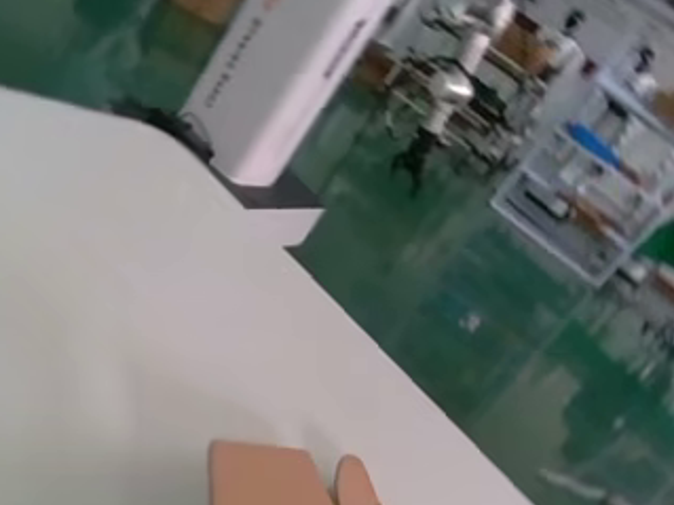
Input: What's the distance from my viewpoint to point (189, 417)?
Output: 0.46 metres
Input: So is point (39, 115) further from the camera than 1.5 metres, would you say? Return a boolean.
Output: false
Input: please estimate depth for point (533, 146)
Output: 5.95 metres
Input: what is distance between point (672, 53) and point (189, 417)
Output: 6.51 metres
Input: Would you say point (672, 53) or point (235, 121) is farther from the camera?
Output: point (672, 53)
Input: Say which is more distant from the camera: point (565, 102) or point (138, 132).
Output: point (565, 102)
